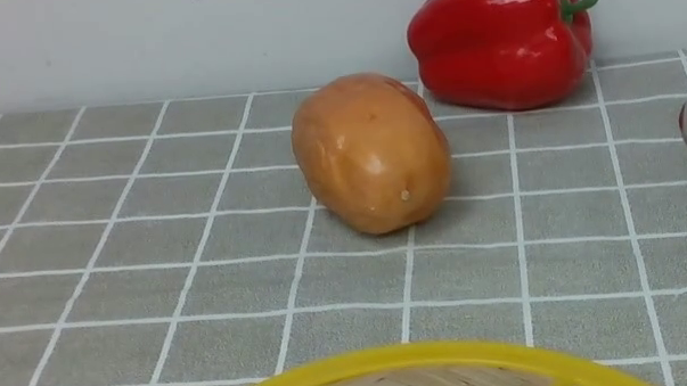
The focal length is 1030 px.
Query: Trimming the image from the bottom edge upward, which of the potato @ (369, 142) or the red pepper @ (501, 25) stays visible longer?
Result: the red pepper
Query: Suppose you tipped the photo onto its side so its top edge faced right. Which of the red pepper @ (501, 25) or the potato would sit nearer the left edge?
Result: the potato
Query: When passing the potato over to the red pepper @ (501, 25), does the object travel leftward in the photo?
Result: no
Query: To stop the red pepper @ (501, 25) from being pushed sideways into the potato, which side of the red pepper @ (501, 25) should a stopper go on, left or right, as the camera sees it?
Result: left
